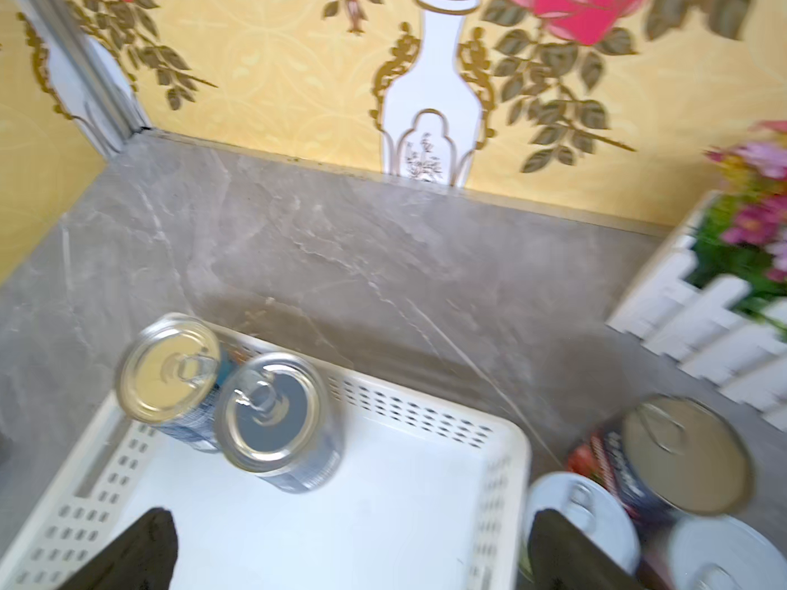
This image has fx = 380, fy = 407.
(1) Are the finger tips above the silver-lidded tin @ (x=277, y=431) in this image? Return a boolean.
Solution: False
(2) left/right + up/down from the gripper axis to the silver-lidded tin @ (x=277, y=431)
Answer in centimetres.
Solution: left by 5.2, down by 10.4
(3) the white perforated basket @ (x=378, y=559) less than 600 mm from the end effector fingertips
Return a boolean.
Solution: True
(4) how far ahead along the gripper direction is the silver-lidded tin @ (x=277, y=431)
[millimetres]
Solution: 145
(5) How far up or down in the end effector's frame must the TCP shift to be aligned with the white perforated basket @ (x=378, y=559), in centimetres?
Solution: down by 23.1
